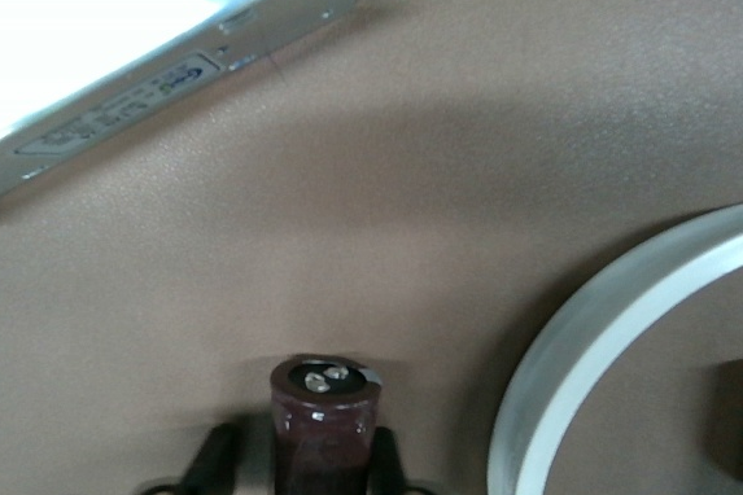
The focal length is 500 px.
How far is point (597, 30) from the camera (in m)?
0.126
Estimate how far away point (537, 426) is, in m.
0.126
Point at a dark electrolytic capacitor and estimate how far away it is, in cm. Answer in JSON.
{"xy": [323, 398], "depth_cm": 12.5}
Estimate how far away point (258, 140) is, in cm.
13.5
